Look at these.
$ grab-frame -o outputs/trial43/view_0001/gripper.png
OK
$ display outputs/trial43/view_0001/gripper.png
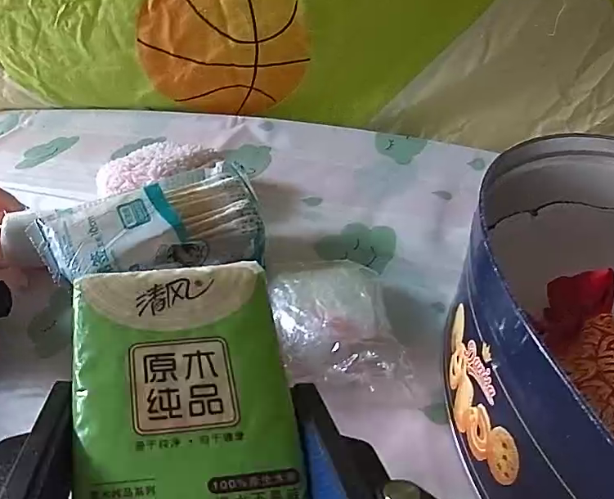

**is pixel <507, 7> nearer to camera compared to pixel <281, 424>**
nope

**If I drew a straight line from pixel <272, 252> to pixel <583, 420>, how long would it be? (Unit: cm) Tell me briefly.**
Estimated: 19.7cm.

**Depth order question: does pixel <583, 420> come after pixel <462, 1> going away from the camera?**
nope

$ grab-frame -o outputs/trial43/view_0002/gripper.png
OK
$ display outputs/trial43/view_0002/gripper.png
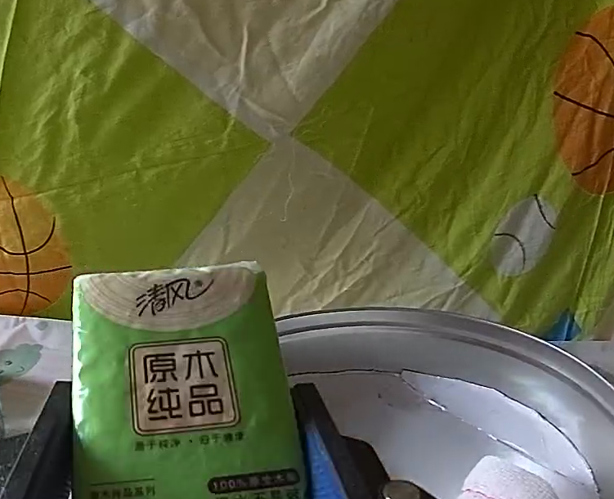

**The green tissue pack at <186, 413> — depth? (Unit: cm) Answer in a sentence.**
It's 9.4cm away.

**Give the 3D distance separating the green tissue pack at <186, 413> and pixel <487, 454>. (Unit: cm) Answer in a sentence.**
They're about 25.7cm apart.

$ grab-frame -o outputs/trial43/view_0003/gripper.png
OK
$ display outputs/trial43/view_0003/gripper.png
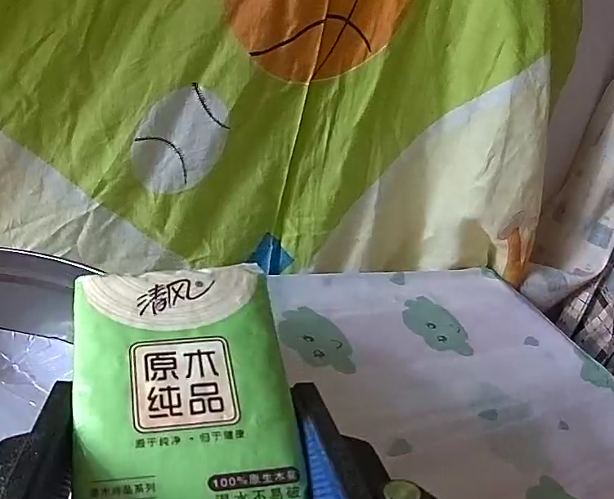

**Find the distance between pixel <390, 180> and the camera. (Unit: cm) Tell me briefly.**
Roughly 36.5cm.

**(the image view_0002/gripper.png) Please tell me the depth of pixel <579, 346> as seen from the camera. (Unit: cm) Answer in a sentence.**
Pixel <579, 346> sits about 42.0cm away.

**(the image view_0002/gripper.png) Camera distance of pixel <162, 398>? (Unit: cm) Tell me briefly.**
About 9.5cm from the camera.

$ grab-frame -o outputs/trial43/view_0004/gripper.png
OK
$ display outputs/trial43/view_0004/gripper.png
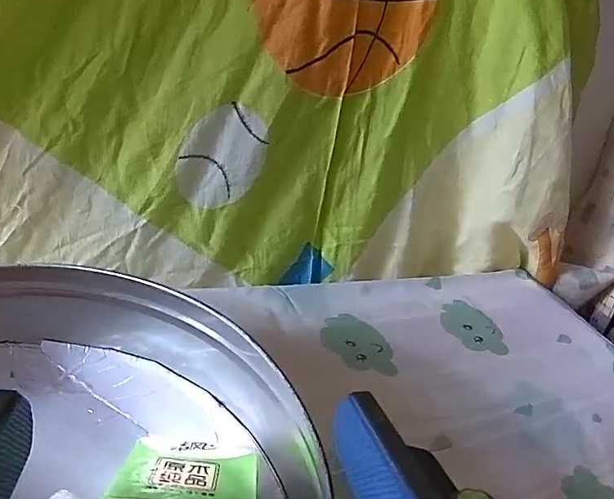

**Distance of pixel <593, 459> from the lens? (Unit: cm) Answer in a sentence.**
Pixel <593, 459> sits about 22.9cm away.

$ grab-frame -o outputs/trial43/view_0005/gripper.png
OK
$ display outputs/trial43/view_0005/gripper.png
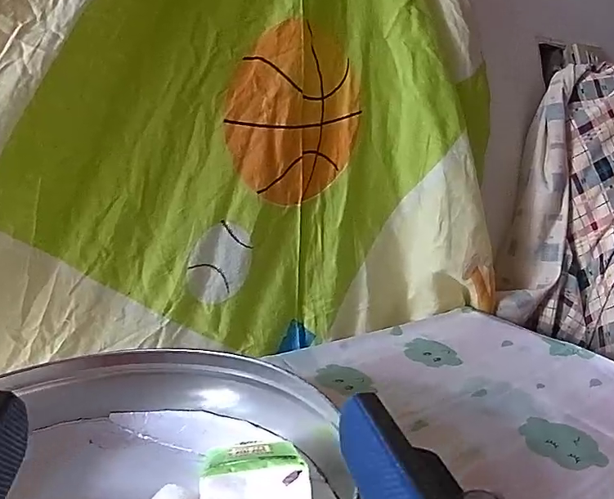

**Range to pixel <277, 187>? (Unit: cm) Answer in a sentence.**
It's roughly 43.9cm from the lens.

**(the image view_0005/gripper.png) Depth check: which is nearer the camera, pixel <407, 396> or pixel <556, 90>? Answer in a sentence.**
Pixel <407, 396> is nearer.

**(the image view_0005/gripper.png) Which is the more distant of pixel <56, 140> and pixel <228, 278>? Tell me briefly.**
Looks like pixel <228, 278>.

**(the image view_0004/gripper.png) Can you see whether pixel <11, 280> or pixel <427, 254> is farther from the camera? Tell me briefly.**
Pixel <427, 254>.

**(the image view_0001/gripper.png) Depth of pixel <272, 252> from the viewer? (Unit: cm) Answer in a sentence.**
Pixel <272, 252> sits about 28.1cm away.

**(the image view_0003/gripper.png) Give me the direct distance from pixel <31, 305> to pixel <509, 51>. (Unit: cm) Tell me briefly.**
Somewhere around 33.9cm.

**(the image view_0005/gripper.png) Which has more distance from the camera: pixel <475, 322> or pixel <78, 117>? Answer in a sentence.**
The more distant is pixel <475, 322>.

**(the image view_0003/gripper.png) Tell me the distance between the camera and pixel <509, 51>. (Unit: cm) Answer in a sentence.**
Its depth is about 31.3cm.

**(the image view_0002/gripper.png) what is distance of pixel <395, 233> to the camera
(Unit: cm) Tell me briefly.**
Depth: 41.5cm.

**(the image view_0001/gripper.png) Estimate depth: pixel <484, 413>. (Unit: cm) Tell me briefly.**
Approximately 16.1cm.

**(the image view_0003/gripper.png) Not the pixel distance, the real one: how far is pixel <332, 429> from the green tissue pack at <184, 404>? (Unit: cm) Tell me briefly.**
Straight line: 3.1cm.

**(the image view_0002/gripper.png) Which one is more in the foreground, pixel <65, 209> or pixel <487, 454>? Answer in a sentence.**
That would be pixel <487, 454>.

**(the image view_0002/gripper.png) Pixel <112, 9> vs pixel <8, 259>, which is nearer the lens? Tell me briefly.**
Pixel <112, 9>.

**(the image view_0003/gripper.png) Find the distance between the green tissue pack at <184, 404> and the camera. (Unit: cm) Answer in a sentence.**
It's 9.7cm away.

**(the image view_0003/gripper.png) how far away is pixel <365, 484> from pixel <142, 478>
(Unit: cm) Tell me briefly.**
About 4.2cm apart.

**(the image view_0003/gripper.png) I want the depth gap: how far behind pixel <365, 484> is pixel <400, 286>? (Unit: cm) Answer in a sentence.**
The gap is 29.7cm.

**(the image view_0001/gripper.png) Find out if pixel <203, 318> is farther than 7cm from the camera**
yep

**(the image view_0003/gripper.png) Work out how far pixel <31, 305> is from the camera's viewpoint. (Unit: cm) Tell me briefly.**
Around 22.1cm.

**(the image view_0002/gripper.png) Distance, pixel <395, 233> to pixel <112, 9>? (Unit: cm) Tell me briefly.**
Just about 28.1cm.

